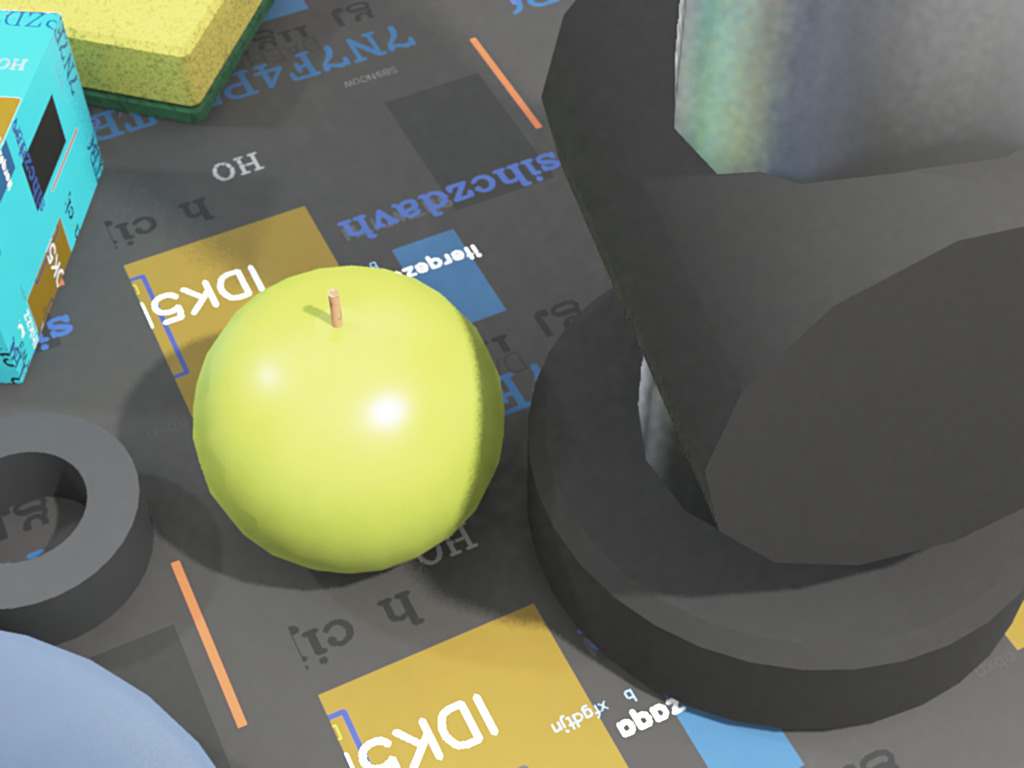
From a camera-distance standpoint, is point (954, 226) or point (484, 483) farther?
point (484, 483)

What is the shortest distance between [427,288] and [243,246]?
0.106 m

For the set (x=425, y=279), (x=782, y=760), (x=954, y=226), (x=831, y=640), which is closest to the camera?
(x=954, y=226)

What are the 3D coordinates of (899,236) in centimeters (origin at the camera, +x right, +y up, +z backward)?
(6.1, 2.3, -24.0)

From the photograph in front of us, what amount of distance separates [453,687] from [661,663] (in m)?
0.050

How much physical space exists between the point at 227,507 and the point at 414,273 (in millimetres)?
115

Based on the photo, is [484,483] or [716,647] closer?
[716,647]

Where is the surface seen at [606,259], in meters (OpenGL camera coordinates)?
(0.019, 0.025, -0.312)

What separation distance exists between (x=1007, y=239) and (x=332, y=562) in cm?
16.9

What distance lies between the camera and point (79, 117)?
1.438ft

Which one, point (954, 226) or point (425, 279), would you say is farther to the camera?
point (425, 279)

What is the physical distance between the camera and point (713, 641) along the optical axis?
323mm

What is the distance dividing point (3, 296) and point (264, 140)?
0.358 feet

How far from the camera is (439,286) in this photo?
0.431 metres

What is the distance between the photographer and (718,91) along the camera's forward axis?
256 millimetres

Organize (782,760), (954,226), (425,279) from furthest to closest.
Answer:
(425,279)
(782,760)
(954,226)

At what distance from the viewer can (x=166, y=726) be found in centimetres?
32.2

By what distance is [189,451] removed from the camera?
0.395 meters

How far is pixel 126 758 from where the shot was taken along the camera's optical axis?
32.2 cm

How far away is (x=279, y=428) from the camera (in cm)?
32.6

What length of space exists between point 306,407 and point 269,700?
73mm

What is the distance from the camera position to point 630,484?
345 millimetres

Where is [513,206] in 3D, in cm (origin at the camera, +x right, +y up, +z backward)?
(0.0, 5.3, -45.2)
